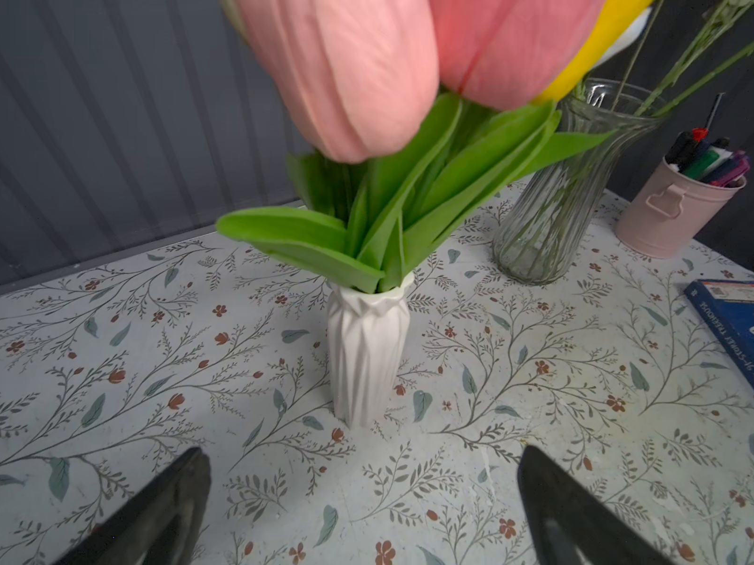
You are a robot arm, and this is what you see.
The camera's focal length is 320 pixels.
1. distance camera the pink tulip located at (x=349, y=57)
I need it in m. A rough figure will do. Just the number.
0.06
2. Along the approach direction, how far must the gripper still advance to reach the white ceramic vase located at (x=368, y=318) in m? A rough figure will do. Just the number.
0.10
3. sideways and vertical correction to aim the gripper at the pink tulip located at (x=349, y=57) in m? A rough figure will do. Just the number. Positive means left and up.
(0.00, 0.10)
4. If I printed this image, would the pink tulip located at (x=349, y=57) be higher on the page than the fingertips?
yes
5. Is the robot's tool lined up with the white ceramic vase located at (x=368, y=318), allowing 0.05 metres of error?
yes
